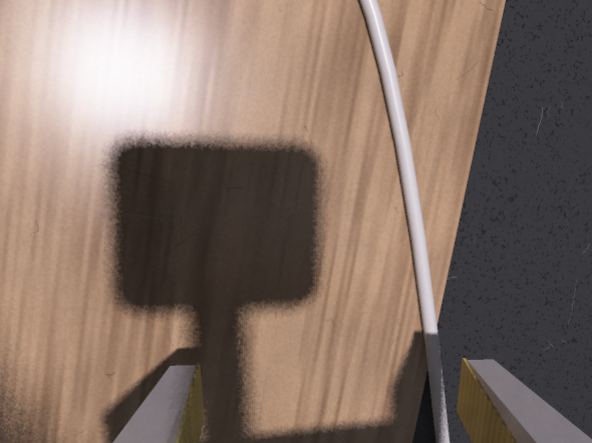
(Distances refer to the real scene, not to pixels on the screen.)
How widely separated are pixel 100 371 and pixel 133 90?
73mm

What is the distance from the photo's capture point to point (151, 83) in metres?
0.12

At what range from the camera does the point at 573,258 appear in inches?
6.22

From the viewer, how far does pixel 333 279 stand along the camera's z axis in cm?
13.8

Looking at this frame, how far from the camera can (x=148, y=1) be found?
0.12m

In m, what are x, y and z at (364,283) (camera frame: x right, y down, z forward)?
(0.020, 0.018, 0.141)

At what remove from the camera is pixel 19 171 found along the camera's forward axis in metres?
0.11

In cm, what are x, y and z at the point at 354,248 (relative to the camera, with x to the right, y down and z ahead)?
(1.7, 0.8, 13.8)

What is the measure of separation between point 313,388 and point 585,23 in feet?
0.44

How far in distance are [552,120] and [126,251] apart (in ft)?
0.42

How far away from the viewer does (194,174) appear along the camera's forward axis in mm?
124

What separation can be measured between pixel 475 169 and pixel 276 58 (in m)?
0.07

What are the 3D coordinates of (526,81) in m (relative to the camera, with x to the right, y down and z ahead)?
(0.067, -0.041, 0.144)

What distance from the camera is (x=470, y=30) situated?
0.450 feet

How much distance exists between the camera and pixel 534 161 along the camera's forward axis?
0.489ft

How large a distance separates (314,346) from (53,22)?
0.352 ft

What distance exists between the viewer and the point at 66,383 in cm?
12.4

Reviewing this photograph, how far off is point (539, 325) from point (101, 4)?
0.515 ft
